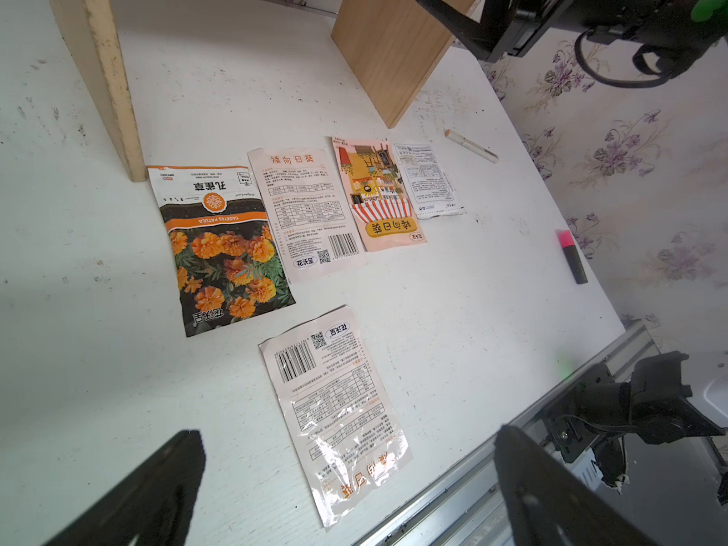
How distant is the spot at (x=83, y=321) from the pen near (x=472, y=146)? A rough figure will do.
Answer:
0.65 m
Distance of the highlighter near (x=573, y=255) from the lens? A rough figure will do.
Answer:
0.64 m
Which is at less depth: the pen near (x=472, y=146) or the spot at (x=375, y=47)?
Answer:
The spot at (x=375, y=47)
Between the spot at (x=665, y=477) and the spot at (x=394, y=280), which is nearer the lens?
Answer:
The spot at (x=394, y=280)
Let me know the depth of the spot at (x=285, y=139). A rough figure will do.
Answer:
0.41 m
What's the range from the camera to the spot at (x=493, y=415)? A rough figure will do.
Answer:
0.42 m
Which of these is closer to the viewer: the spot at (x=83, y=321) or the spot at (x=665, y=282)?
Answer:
The spot at (x=83, y=321)
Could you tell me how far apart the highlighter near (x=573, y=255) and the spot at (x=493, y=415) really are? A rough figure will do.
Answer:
0.39 m
